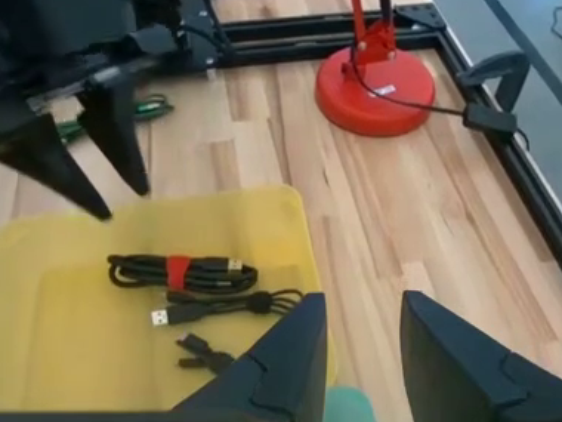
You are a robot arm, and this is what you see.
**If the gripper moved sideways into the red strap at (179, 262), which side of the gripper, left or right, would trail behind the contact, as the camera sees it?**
right

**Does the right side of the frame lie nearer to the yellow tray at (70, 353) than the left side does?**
no

